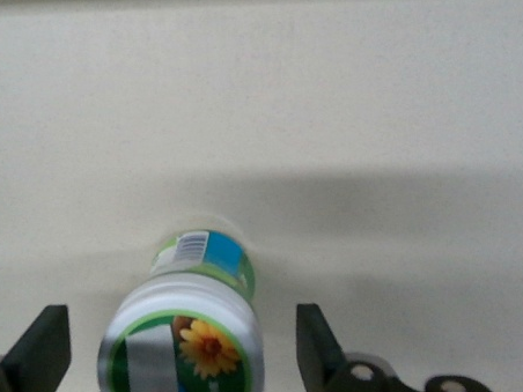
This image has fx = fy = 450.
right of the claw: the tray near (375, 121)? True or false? True
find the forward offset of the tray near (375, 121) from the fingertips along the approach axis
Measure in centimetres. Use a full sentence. To be level with the tray near (375, 121), the gripper must still advance 6.3 cm.
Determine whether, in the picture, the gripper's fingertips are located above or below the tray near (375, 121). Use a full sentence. The gripper's fingertips appear below the tray near (375, 121) in the picture.
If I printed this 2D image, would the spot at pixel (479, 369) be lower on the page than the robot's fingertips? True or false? True.
